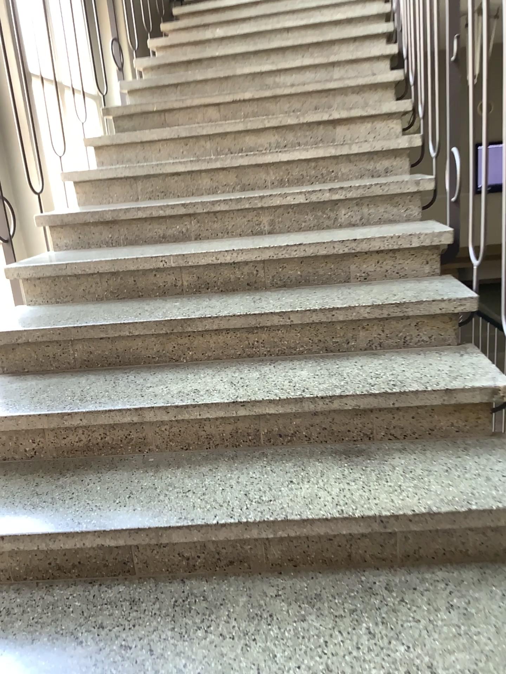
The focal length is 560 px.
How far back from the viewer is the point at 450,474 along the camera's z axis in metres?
1.33

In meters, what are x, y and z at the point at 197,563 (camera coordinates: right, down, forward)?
(-0.13, 0.54, 1.31)

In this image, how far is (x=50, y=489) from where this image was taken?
4.71 feet

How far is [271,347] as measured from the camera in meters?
1.78

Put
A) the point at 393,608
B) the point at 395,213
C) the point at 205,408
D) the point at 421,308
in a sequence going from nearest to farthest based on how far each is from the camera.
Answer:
the point at 393,608 < the point at 205,408 < the point at 421,308 < the point at 395,213

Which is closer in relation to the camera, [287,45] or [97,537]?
[97,537]

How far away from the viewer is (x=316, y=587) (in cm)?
124

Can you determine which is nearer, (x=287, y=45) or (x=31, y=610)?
(x=31, y=610)

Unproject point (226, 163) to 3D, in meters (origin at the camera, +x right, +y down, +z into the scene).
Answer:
(-0.11, -0.74, 2.52)

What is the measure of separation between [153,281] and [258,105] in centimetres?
138

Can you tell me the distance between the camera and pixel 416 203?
228 centimetres

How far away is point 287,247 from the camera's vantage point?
2.02m

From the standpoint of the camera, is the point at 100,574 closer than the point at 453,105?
Yes

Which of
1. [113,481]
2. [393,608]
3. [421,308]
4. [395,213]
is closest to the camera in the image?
[393,608]

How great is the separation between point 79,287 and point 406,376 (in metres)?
1.26

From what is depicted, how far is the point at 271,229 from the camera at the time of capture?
2260 mm

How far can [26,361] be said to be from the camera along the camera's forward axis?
1852mm

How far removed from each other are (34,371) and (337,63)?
8.01ft

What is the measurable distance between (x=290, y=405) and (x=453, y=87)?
119 cm

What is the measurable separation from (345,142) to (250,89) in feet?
2.71

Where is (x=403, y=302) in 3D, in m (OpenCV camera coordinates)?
(0.46, -0.08, 1.71)

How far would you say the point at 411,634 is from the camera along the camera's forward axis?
1087mm

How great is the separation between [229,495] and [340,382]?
430mm
